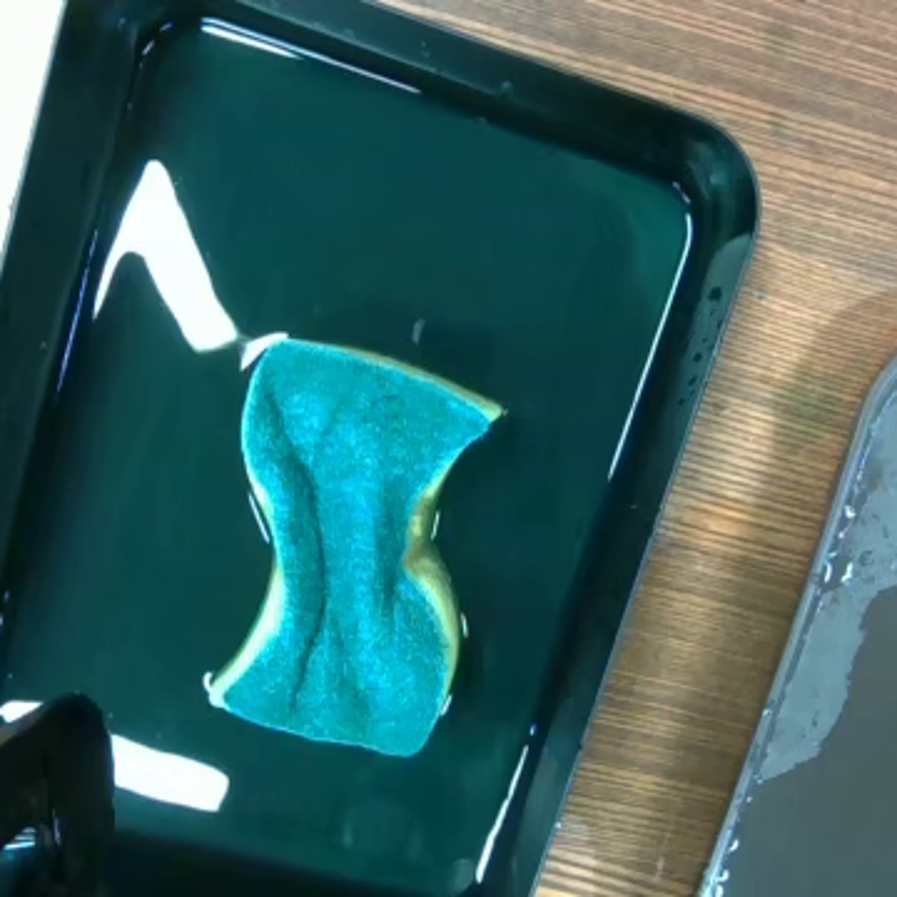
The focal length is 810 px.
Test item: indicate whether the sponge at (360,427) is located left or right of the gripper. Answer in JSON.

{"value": "left"}

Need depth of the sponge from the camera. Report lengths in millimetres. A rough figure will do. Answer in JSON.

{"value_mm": 226}

